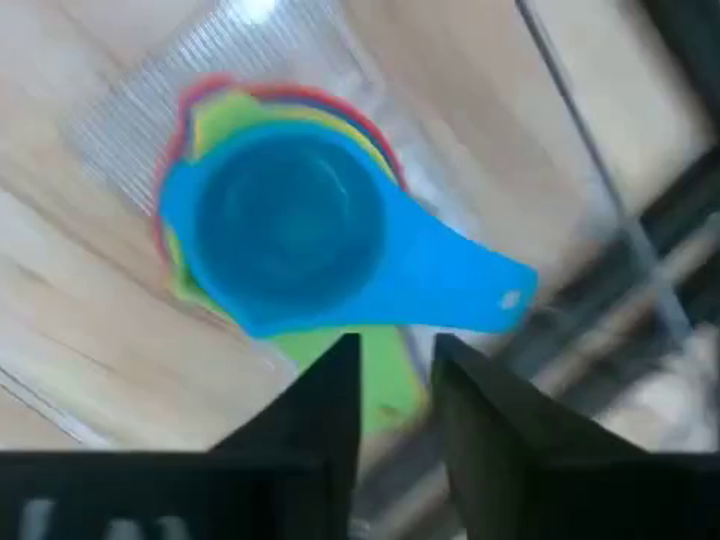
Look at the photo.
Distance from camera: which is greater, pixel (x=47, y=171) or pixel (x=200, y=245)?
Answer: Pixel (x=47, y=171).
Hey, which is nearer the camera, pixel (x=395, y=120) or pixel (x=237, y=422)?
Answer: Pixel (x=395, y=120).
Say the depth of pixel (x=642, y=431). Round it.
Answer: Roughly 0.33 m.
